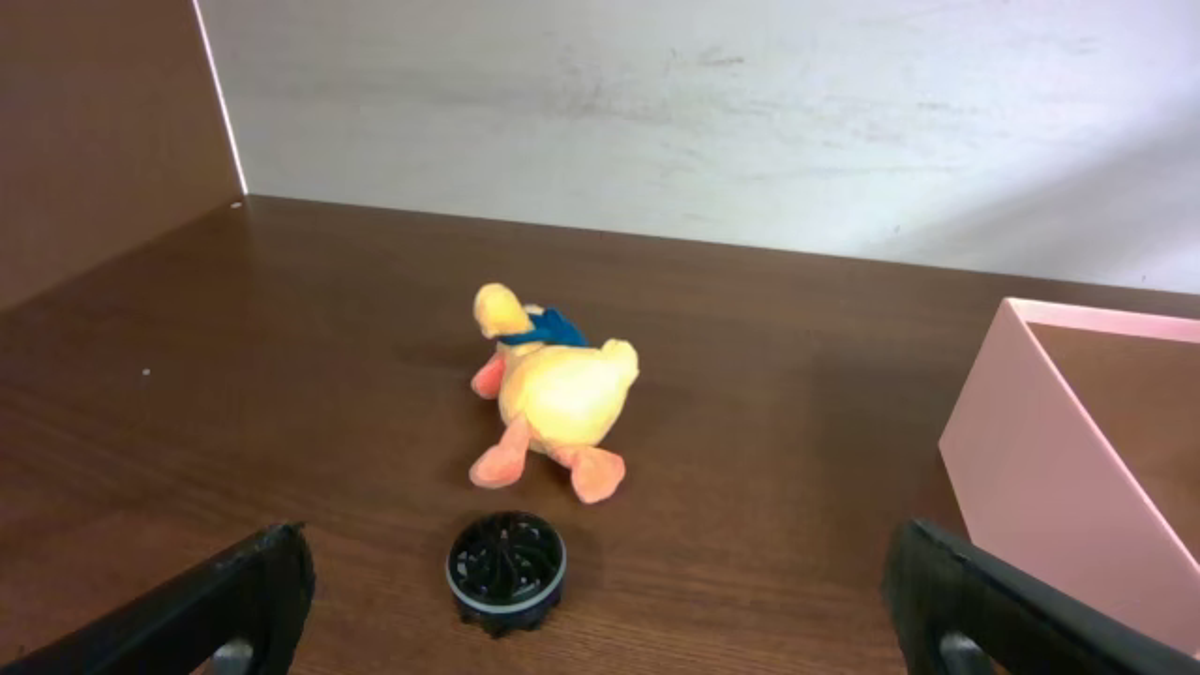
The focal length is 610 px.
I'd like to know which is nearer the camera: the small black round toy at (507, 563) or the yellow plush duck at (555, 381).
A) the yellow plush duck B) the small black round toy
B

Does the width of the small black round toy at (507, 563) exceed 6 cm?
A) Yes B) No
B

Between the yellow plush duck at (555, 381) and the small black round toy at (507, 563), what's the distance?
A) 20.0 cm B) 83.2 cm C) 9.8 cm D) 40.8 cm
C

